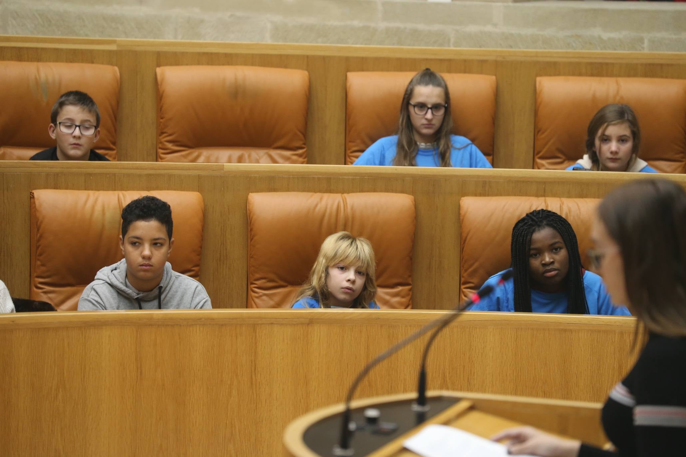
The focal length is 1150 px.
Question: What's the camera's distance to the boy in gray hoodie located at (x=144, y=266)? Tell me briefly.
Answer: Looks like 3.04 m.

Question: The boy in gray hoodie located at (x=144, y=266) is how far from the blue t-shirt located at (x=549, y=299)? Tell me briefly.
Answer: About 1.09 m, straight-line.

Question: how wide would u say the girl with long brown hair located at (x=424, y=131) is
Tell me briefly.
Answer: About 0.36 m.

Question: how far away is the blue t-shirt located at (x=549, y=299) from the camera in this shot
Tell me briefly.
Answer: About 3.13 m.

